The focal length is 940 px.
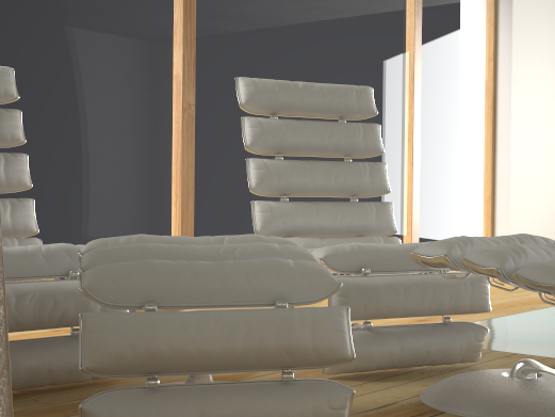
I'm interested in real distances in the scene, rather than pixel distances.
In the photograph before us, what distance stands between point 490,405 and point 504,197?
4377 millimetres

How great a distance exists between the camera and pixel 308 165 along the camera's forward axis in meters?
3.41

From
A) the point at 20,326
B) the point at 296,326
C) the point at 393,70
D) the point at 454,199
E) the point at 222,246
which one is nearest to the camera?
the point at 296,326

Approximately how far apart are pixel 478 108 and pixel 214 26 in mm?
2496

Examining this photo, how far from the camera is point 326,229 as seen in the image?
338cm

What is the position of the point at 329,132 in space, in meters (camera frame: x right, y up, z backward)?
(0.19, 0.28, -3.49)

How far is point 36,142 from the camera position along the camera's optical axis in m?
3.90

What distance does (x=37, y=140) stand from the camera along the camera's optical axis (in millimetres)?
3907

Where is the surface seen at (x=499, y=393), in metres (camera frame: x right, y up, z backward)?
(0.56, -0.47, -2.34)

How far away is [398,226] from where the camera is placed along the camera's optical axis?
18.9 ft

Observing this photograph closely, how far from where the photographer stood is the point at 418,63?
5.83 meters

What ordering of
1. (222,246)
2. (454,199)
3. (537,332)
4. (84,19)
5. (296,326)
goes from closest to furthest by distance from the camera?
(296,326) < (222,246) < (537,332) < (84,19) < (454,199)

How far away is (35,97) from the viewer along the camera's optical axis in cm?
390

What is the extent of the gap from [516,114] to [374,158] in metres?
1.51

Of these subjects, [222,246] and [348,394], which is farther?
[222,246]

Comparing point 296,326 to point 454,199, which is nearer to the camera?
point 296,326

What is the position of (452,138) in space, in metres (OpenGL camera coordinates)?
(1.16, 0.47, -6.18)

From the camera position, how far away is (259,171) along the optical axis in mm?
3339

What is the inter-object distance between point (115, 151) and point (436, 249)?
215 cm

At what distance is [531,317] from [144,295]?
2.58 m

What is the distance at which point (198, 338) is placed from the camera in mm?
1942

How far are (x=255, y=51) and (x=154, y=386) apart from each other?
3.07 m

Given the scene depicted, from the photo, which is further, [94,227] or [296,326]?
[94,227]
